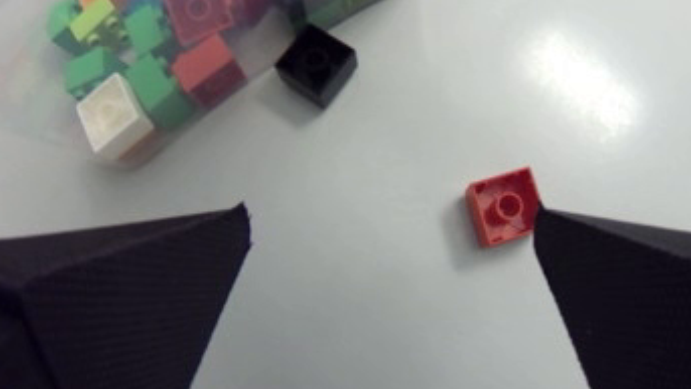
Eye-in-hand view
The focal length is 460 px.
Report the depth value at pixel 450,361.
21.7 cm
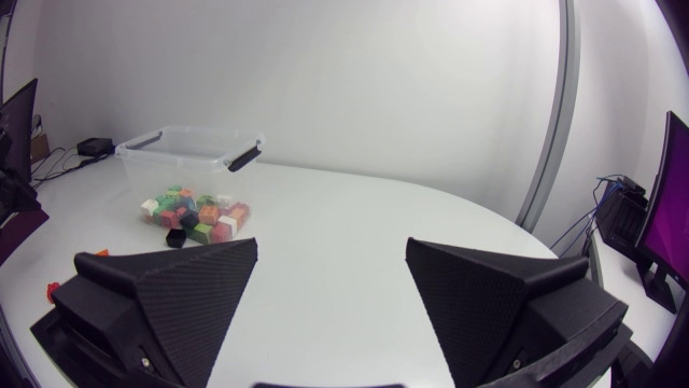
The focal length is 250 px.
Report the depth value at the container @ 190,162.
30.7 cm
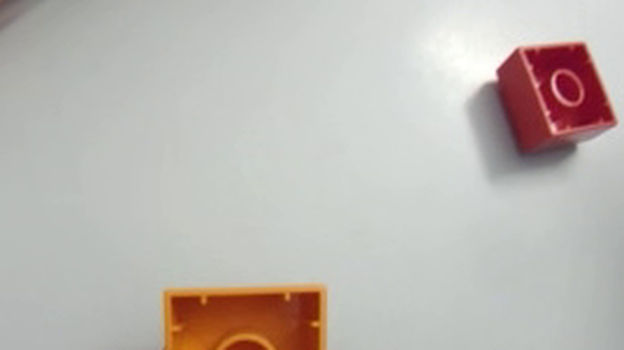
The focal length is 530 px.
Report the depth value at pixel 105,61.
16.5 cm
